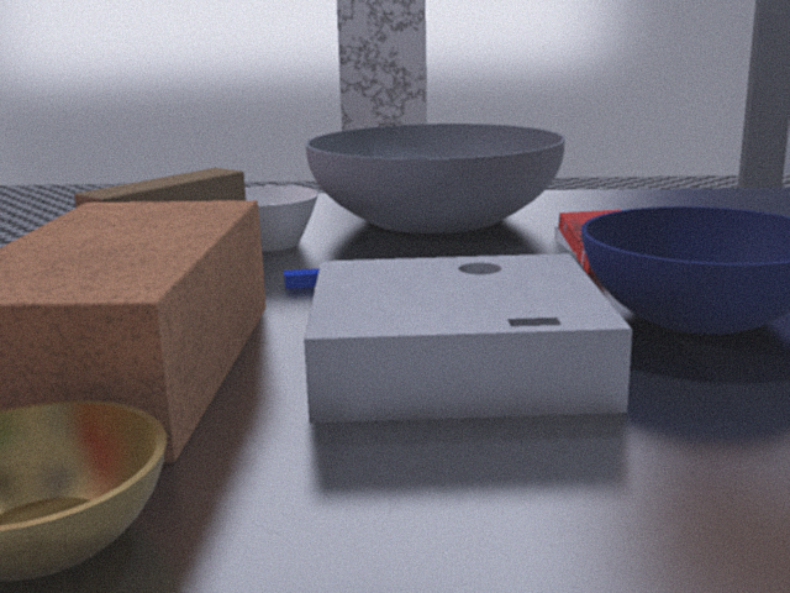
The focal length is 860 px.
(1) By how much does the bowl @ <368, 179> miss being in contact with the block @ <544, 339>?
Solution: Roughly 7 inches.
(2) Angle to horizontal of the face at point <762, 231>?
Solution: Roughly 74°.
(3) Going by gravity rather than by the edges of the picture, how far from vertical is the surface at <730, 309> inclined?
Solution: Roughly 33°.
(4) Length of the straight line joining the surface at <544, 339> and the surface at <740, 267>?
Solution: Roughly 5 inches.
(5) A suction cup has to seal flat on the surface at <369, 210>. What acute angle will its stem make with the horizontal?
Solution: Roughly 47°.
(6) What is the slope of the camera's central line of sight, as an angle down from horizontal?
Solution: Roughly 18°.
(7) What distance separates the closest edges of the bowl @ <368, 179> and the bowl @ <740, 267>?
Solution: Roughly 5 inches.
